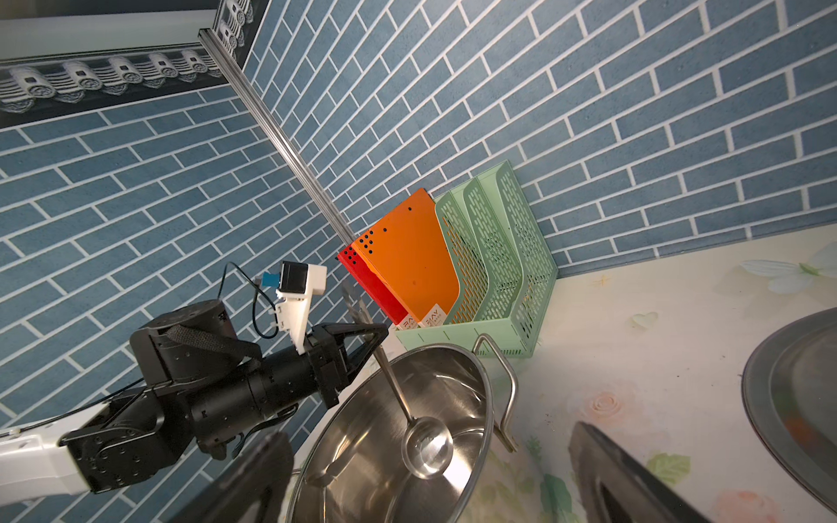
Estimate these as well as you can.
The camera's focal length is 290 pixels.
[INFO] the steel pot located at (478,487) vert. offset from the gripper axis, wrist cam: Down: 0.182m.
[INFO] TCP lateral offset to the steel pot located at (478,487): Right: 0.047m.
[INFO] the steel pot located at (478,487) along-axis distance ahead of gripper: 0.087m.
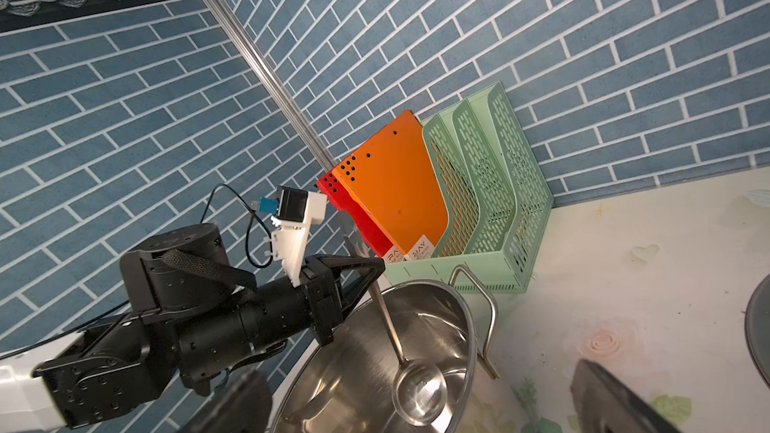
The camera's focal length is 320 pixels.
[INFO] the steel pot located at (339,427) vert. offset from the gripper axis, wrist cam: Down: 0.350m.
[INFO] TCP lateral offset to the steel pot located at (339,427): Left: 0.096m.
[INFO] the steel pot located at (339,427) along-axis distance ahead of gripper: 0.183m.
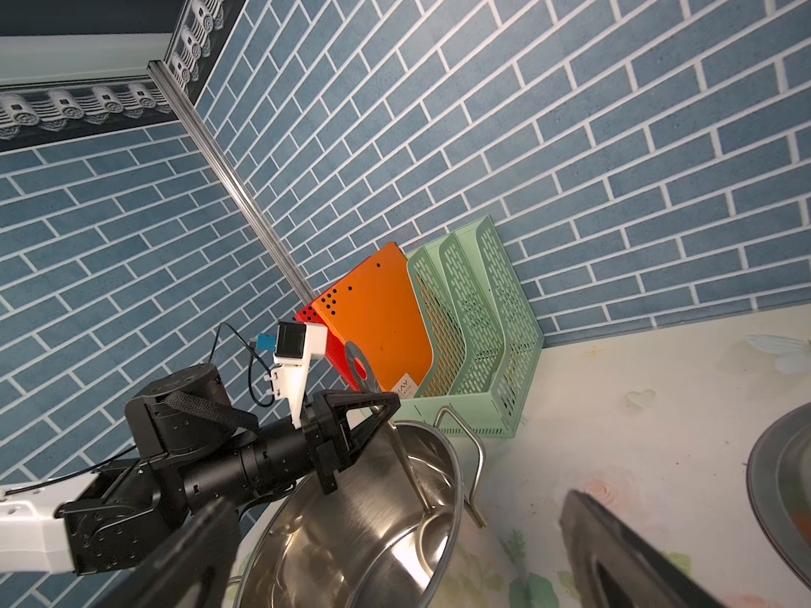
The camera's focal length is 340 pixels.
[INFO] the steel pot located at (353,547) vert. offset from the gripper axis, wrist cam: Down: 0.365m.
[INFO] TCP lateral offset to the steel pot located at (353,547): Left: 0.050m.
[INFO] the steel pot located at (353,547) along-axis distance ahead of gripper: 0.209m.
